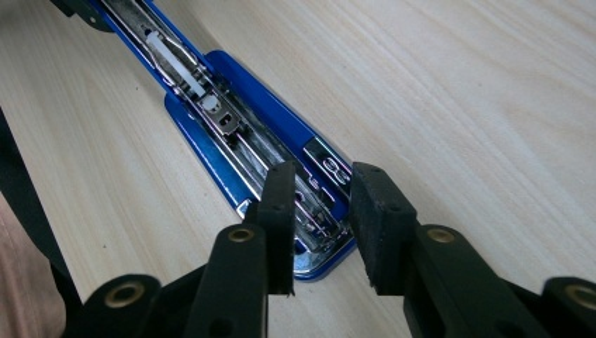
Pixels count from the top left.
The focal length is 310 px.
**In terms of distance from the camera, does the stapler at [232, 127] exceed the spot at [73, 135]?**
No.

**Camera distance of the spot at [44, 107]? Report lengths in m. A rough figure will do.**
Around 0.21 m.

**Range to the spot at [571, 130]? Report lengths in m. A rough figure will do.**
Around 0.14 m.

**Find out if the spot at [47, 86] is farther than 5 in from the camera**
Yes.

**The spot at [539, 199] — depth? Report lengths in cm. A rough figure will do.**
Around 13 cm.

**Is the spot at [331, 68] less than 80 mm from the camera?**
No.

